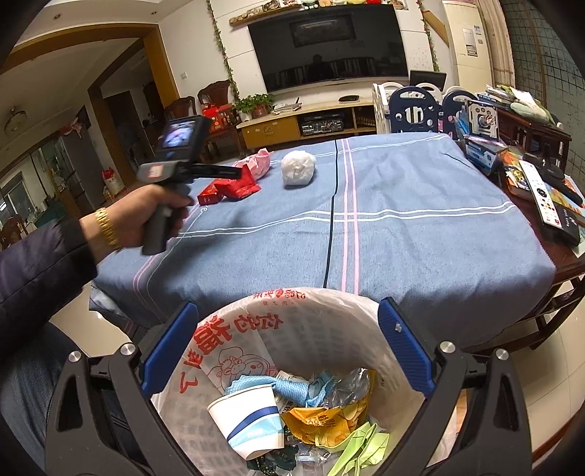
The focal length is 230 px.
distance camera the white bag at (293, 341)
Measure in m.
Maybe 0.255 m.
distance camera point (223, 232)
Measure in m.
Maybe 0.379 m.
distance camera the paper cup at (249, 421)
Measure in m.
Maybe 0.194 m.
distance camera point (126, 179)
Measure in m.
Maybe 3.501 m.
